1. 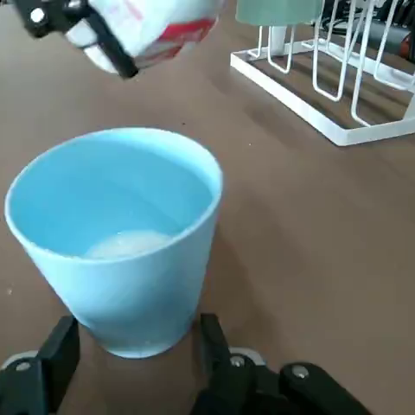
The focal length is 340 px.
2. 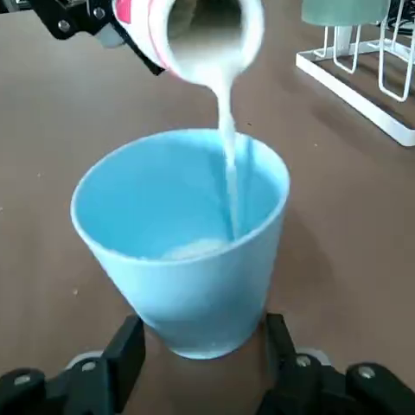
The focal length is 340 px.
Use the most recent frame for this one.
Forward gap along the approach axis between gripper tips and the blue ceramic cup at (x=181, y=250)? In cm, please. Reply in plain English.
2 centimetres.
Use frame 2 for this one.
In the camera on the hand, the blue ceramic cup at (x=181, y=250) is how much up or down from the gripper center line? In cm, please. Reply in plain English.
Approximately 3 centimetres up.
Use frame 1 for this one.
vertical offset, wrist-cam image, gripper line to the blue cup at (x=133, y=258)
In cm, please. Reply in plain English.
Target offset 5 centimetres up.
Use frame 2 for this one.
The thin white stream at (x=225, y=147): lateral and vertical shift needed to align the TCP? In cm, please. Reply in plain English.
1 centimetre to the right and 8 centimetres up to line up with the thin white stream at (x=225, y=147).
